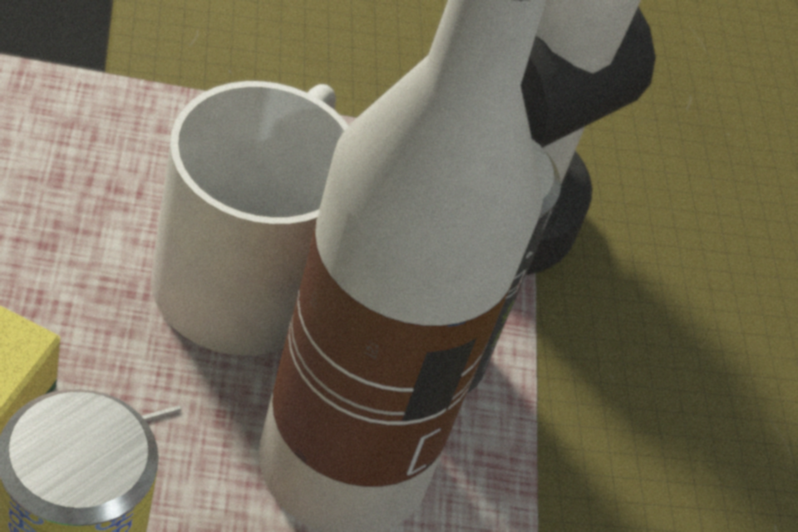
depth from camera for the spot at pixel column 529, row 76
(Unit: inches) I'd say 28.4 inches.
Where along the depth axis is the mug at column 228, row 251, counting from the camera in inches? 27.5 inches, roughly.
How far does the spot at pixel column 225, row 115 lie from the point of view of this shot in inches? That's 29.1 inches.
Would you say the spot at pixel column 556, row 71 lies more than 58 inches from where the camera is? (yes/no) No.
Range to the spot at pixel column 604, row 485 in inches? The camera is 29.6 inches from the spot at pixel column 604, row 485.
depth of the spot at pixel column 613, row 63
(Unit: inches) I'd estimate 29.1 inches.
Tell me how far into the scene the spot at pixel column 567, row 93 sits, measured from the camera. (Unit: inches) Looks like 28.6 inches.
